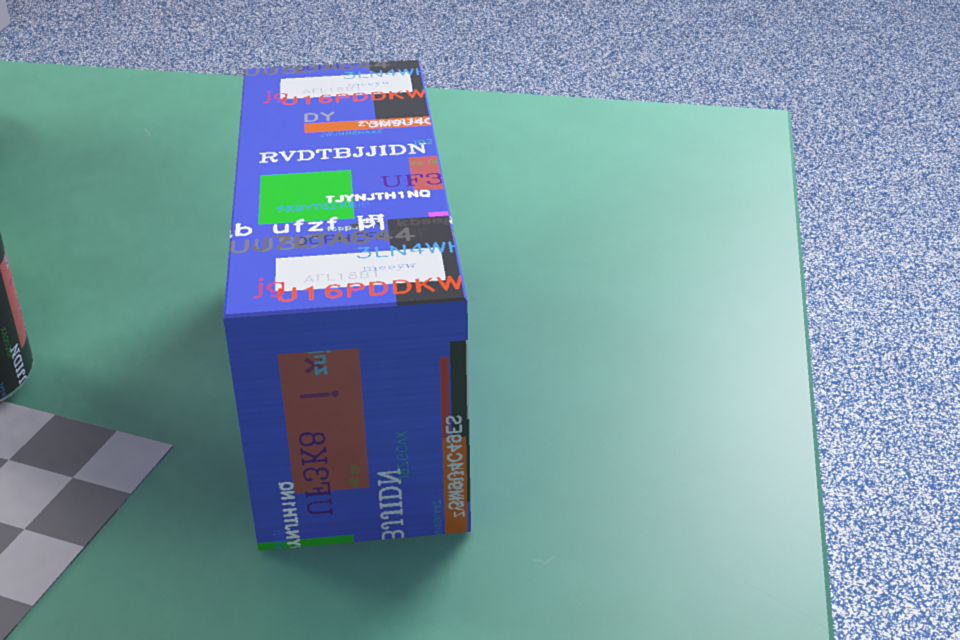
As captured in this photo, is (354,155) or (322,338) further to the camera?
(354,155)

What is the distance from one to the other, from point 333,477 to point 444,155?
270 millimetres

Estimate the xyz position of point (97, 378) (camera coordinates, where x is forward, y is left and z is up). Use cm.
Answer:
(47.8, 14.5, -2.2)

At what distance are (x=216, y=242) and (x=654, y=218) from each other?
0.644 feet

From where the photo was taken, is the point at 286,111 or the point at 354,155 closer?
the point at 354,155

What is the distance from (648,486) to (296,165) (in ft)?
0.525

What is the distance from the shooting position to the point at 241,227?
0.389 m

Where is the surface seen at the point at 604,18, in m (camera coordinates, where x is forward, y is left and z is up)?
(2.499, -0.246, 0.596)

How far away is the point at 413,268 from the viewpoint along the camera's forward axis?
1.211 feet

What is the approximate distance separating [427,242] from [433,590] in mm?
107

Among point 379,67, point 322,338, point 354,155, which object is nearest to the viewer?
point 322,338

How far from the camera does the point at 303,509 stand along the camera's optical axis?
0.394 metres

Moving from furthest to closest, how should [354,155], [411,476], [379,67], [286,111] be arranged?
1. [379,67]
2. [286,111]
3. [354,155]
4. [411,476]

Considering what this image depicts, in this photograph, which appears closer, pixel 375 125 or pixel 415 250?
pixel 415 250

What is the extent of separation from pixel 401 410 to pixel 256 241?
68 millimetres

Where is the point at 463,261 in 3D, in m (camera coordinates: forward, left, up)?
(0.544, 0.007, 0.025)

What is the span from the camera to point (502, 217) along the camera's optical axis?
57.4 centimetres

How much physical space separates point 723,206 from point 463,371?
0.819 ft

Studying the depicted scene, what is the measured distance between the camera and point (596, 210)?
579 millimetres

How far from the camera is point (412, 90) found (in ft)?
1.541

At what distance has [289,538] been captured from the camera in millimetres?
401

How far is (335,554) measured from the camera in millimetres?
402

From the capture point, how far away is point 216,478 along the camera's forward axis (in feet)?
1.415
